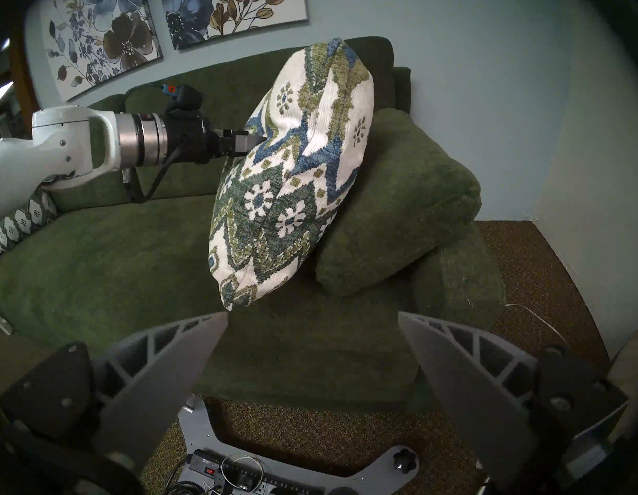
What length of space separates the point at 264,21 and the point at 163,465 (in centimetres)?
168.2

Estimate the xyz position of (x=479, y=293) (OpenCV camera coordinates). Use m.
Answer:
(0.229, 0.065, 0.342)

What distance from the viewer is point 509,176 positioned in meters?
1.209

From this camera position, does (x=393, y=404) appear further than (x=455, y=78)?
No

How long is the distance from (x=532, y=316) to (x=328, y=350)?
1008 millimetres

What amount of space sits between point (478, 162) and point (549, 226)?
55.2cm

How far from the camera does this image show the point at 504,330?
0.913 metres

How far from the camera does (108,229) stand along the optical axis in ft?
2.609

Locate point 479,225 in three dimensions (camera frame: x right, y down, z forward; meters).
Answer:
(0.932, -0.129, 1.399)

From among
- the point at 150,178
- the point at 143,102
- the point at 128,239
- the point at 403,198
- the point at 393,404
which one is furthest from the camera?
the point at 150,178

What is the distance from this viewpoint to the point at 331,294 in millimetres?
480

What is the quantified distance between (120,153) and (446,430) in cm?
103.6

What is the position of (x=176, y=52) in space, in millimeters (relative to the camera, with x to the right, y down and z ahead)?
(-652, -900, 982)

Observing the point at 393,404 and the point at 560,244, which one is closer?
the point at 393,404

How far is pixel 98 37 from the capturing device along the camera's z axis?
872 millimetres

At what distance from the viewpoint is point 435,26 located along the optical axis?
836mm

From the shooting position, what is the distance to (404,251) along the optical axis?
0.375 meters

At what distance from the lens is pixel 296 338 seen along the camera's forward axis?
1.475ft

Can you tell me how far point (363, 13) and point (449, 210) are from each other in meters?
1.006

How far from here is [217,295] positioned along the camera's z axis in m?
0.521

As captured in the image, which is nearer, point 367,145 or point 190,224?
point 367,145

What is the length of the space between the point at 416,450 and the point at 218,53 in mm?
1675

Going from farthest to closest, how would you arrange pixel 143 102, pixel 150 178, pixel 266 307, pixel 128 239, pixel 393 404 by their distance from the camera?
pixel 150 178 → pixel 143 102 → pixel 128 239 → pixel 393 404 → pixel 266 307
